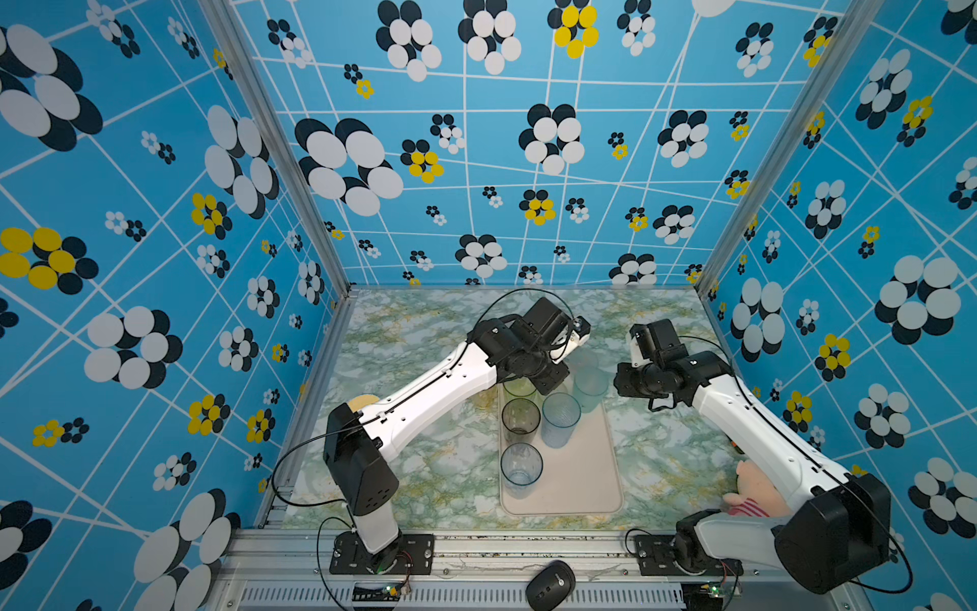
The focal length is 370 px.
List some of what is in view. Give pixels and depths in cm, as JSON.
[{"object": "clear colourless cup", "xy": [582, 358], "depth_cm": 97.7}, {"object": "grey-blue clear cup", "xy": [520, 469], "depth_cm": 84.2}, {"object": "aluminium front frame rail", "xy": [490, 569], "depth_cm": 73.9}]
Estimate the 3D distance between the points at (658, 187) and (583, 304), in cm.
38.7
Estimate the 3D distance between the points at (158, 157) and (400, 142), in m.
0.467
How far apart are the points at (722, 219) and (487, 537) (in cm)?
102.9
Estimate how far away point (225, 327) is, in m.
0.750
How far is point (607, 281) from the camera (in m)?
1.257
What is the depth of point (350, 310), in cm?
119.1
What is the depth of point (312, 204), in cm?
101.9
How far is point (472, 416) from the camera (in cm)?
94.7
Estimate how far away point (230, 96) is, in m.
0.752
